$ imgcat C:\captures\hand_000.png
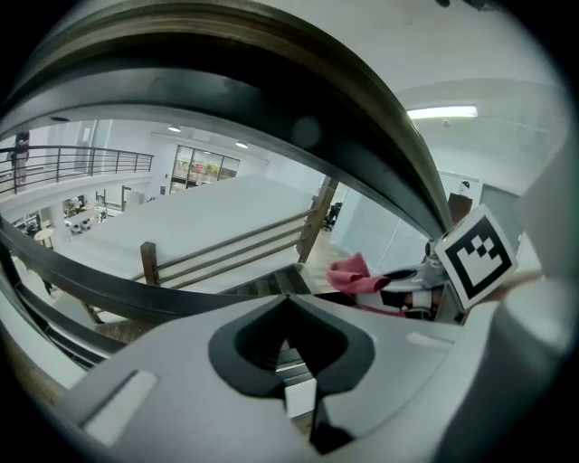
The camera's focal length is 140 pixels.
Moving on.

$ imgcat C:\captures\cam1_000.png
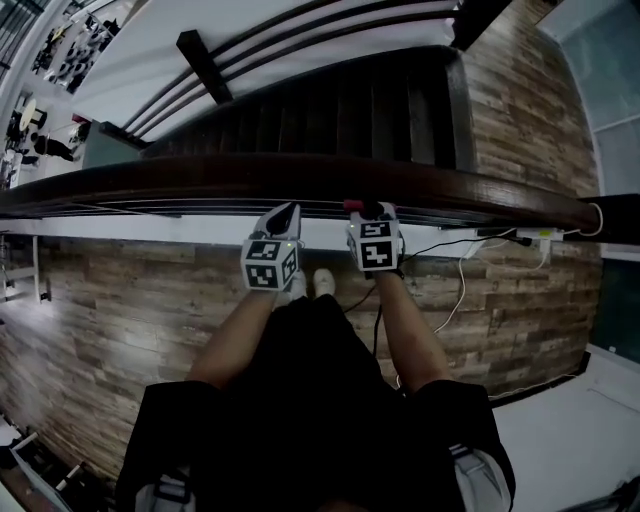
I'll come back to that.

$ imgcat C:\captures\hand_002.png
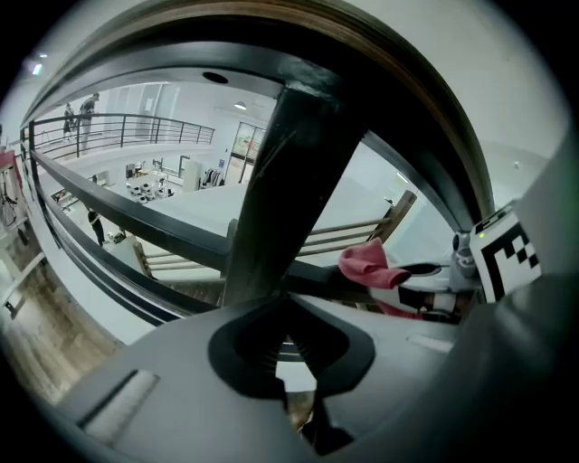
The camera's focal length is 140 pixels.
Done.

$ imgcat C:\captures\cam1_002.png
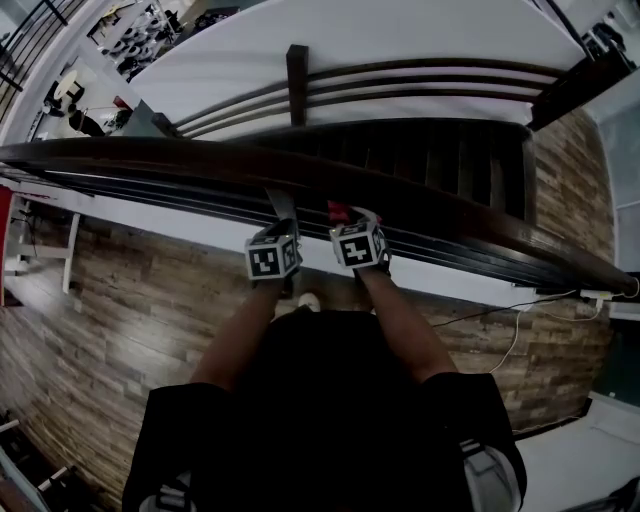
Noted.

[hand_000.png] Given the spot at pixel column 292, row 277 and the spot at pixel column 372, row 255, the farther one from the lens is the spot at pixel column 372, row 255.
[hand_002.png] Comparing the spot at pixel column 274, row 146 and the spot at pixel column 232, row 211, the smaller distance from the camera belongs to the spot at pixel column 274, row 146.
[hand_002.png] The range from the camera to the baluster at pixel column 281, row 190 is 0.08m.
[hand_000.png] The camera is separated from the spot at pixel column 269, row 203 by 1.42m.
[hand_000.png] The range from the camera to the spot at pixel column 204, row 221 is 1.26m.
